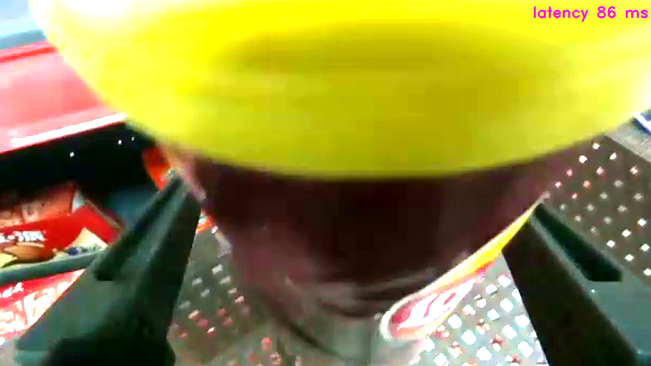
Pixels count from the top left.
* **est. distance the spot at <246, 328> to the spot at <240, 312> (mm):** 11
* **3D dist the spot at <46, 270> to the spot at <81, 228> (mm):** 64
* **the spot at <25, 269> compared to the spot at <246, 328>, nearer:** spot at <246, 328>
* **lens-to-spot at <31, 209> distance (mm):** 456
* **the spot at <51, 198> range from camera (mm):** 467
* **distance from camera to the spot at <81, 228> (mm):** 478
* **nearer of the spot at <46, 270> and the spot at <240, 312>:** spot at <240, 312>
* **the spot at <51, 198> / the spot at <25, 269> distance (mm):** 95
